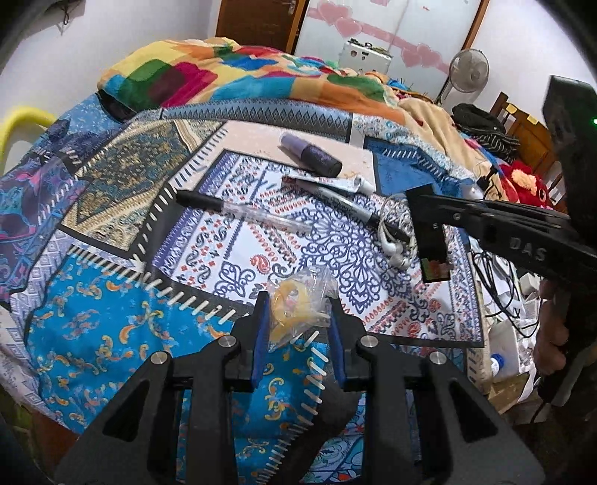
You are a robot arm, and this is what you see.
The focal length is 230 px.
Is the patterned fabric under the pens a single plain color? No, it's multicolored.
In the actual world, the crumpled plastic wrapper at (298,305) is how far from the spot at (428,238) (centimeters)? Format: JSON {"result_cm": 11.4}
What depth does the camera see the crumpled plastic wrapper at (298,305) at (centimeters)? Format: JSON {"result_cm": 11.4}
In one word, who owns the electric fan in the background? Unknown
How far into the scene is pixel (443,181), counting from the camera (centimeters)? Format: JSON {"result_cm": 37.4}
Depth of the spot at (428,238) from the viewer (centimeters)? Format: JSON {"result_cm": 15.7}
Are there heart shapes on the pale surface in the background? Yes, pink hearts decorate it.
